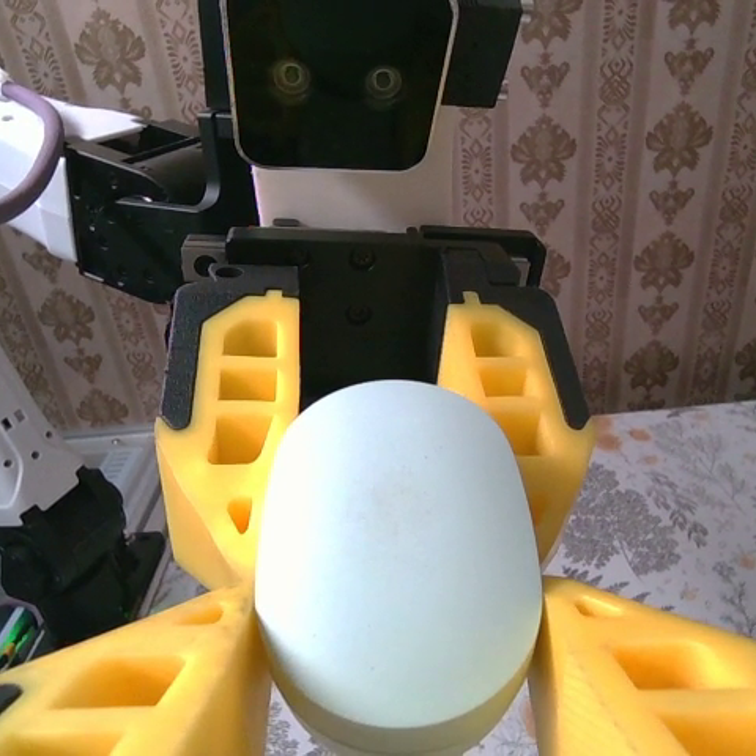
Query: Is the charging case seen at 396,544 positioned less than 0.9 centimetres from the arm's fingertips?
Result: No
